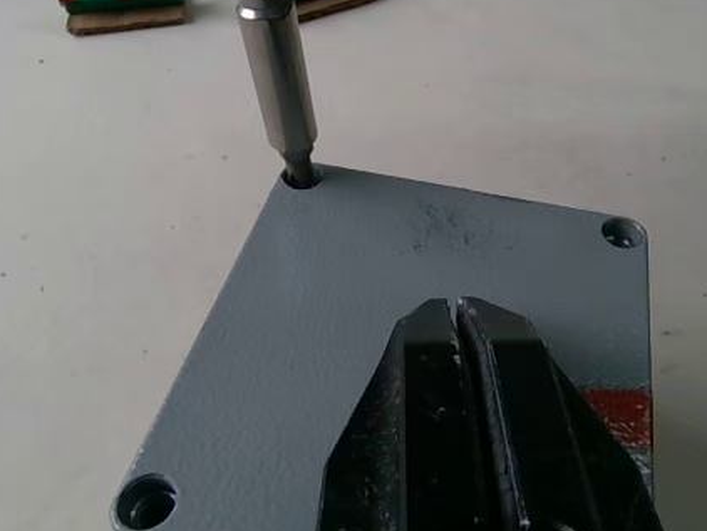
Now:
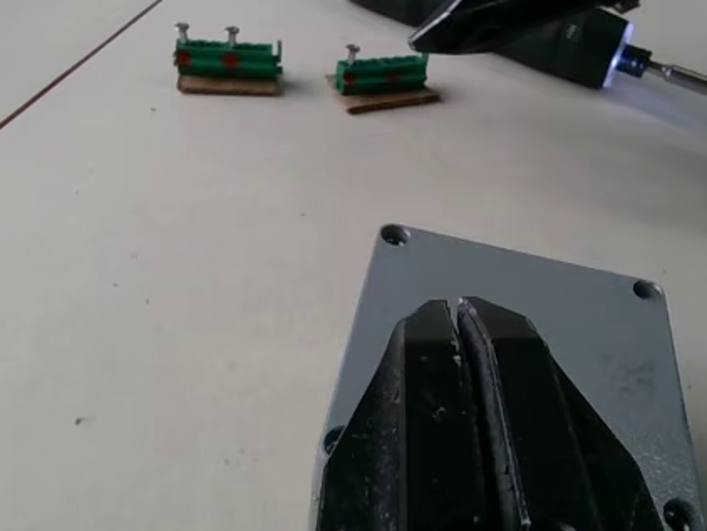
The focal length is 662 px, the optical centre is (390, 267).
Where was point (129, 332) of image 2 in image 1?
[17, 334]
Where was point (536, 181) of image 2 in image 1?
[499, 80]
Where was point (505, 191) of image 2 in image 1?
[461, 97]
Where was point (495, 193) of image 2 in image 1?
[449, 101]
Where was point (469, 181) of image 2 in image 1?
[418, 91]
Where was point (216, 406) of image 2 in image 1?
[123, 410]
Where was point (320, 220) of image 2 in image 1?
[242, 164]
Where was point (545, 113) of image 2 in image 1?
out of view
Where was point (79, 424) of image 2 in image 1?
out of view
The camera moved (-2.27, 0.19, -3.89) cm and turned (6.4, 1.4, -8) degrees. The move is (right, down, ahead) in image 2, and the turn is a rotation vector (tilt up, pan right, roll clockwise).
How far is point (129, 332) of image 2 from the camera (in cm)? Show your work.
Same point in image 1: (17, 334)
Lens distortion: small
Corrected for the turn = (17, 334) rotated by (-6.4, -1.4, 8) degrees = (-21, 355)
Disparity in x = -21 − 129 = -150 px
Pixels from centre = -21 − 390 = -411 px
Depth = (focal length × move right − pixels from centre × move ahead) / disparity = (662 × (-2.27) − (-411) × (-3.89)) / (-150) = (-1502.74 − 1598.79) / (-150) = -3101.53 / (-150) = 20.7 cm
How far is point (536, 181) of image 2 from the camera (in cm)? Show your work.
Same point in image 1: (499, 80)
Lens distortion: small
Corrected for the turn = (499, 80) rotated by (-6.4, -1.4, 8) degrees = (499, 173)
Disparity in x = 499 − 536 = -37 px
Pixels from centre = 499 − 390 = 109 px
Depth = (focal length × move right − pixels from centre × move ahead) / disparity = (662 × (-2.27) − 109 × (-3.89)) / (-37) = (-1502.74 − (-424.01)) / (-37) = -1078.73 / (-37) = 29.2 cm
